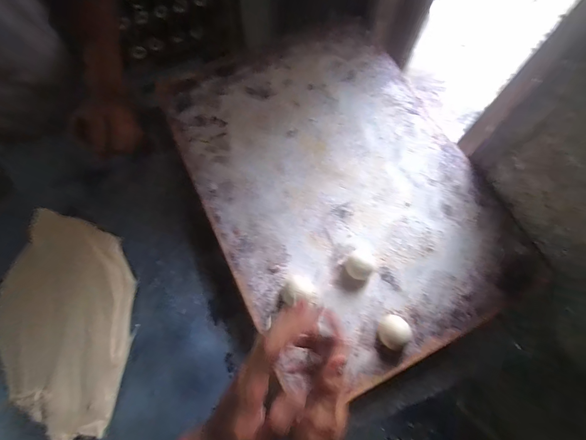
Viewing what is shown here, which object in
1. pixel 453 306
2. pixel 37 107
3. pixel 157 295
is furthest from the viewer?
pixel 37 107

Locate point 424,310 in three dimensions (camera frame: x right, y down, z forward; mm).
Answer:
(191, 131, 447)

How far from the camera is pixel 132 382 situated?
0.458 meters

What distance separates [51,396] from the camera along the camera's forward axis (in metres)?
0.434

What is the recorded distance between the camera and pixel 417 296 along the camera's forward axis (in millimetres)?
454

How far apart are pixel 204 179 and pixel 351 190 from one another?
9.57 inches

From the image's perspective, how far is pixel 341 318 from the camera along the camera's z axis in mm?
448

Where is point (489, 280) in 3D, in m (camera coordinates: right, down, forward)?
(0.307, 0.094, 0.480)

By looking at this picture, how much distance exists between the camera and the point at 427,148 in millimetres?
542

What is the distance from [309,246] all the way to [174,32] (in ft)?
5.058

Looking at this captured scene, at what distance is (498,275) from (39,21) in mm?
903

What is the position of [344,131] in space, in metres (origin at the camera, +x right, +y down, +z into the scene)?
(0.091, -0.155, 0.550)

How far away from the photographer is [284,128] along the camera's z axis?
21.90 inches

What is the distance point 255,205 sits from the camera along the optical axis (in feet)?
1.668

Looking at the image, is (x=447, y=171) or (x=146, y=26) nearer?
(x=447, y=171)

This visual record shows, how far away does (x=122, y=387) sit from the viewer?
1.496ft

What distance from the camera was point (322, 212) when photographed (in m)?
0.499

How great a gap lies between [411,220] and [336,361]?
295mm

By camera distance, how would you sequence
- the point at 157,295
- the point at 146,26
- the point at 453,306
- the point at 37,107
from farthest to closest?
the point at 146,26 > the point at 37,107 > the point at 157,295 > the point at 453,306

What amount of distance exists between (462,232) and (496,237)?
5.2 centimetres

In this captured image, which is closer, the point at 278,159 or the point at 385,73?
the point at 278,159

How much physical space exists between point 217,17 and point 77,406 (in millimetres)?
1759

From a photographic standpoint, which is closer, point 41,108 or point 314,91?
point 314,91
